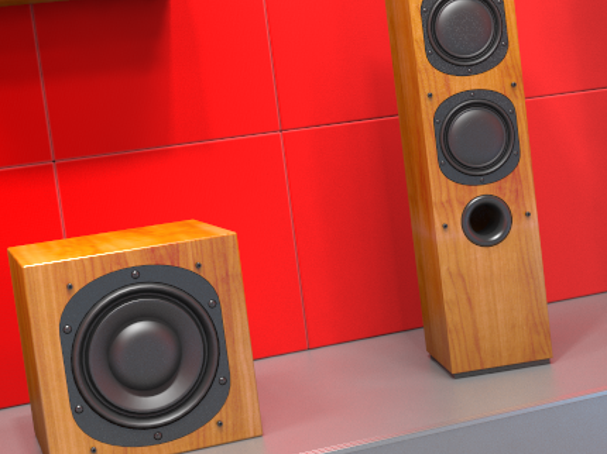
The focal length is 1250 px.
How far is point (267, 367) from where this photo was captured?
2.73 m

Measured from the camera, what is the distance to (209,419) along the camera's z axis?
2158 mm

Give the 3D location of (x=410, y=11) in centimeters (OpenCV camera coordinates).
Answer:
(20, -40, 232)

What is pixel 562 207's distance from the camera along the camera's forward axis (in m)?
3.01

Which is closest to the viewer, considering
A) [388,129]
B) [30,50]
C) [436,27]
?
[436,27]

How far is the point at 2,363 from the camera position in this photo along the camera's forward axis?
8.71 feet

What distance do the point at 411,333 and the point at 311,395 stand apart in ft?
1.69

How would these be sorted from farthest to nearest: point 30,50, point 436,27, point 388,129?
point 388,129 → point 30,50 → point 436,27

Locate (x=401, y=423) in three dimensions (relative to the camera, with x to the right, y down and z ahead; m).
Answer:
(0.17, 0.34, 2.15)

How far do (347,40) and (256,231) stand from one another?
482mm

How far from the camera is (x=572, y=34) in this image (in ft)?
9.81

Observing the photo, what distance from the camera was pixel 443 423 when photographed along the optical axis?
211cm

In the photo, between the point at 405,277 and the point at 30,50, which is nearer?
the point at 30,50

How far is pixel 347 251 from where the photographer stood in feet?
9.39

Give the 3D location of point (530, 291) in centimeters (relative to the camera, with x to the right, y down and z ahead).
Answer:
(44, 12, 240)

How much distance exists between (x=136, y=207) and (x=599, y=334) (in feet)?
3.36

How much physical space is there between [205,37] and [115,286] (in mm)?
823

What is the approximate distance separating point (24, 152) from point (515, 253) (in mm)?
1040

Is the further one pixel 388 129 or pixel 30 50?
pixel 388 129

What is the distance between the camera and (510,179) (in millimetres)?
2378

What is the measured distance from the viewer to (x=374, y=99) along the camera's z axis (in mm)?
2855

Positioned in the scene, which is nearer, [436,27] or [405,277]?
[436,27]

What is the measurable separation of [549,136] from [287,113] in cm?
66
